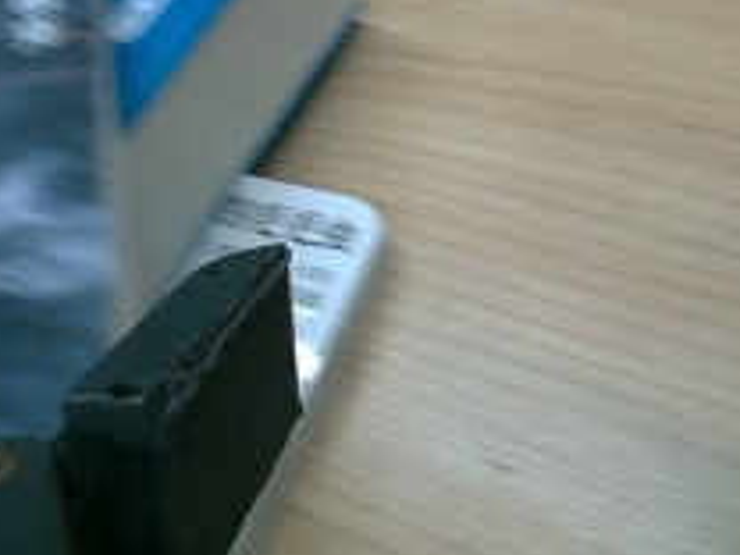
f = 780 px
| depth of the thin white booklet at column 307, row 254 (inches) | 6 |
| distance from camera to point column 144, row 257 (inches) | 6 |
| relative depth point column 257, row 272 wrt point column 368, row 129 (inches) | -4 |
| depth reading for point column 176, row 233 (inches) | 6 |
